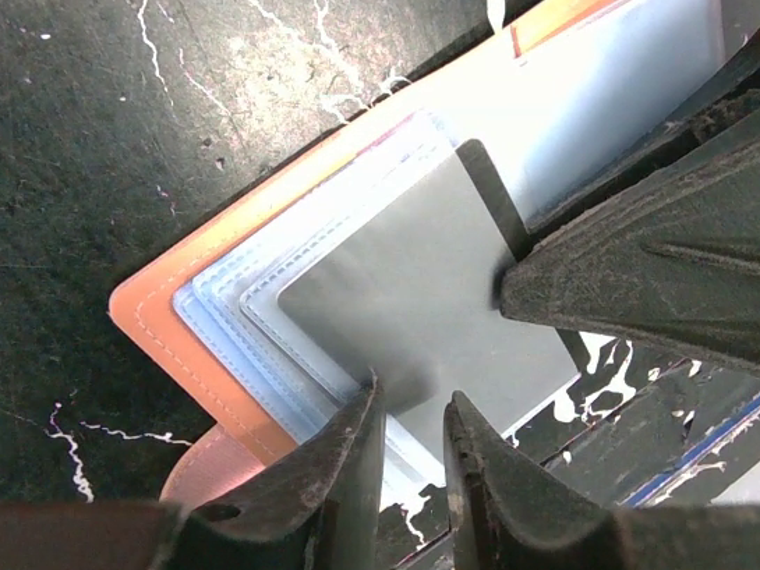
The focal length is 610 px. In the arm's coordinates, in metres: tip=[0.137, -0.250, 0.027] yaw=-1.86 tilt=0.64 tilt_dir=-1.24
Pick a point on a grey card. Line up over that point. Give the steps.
Grey card: pixel (396, 293)
Going straight down, the gripper lands at: (402, 391)
Gap right in the picture ~ -0.001 m
Gap up in the picture ~ 0.028 m
Picture right, in the arm's axes = (cos(yaw), sin(yaw)) = (cos(-1.86), sin(-1.86)) = (-0.285, -0.958)
Picture up, in the arm's axes = (-sin(yaw), cos(yaw)) = (0.958, -0.285)
Move = gap right * picture right + gap up * picture up = -0.001 * (-0.285, -0.958) + 0.028 * (0.958, -0.285) = (0.027, -0.007) m
New position = tip + move = (0.137, -0.250) + (0.027, -0.007) = (0.164, -0.257) m
Length of the move = sqrt(0.027**2 + (-0.007)**2) = 0.028 m
Lined up before the move (within 0.02 m)? 0.028 >= 0.02, so no
